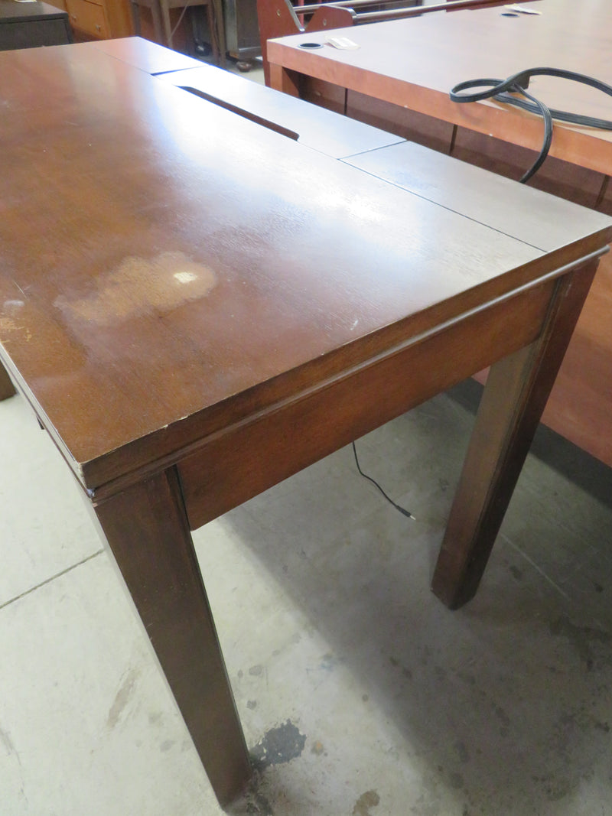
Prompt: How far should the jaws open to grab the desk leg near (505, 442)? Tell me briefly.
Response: 0.09 m wide.

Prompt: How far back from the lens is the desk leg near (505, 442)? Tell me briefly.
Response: I'd estimate 1.20 m.

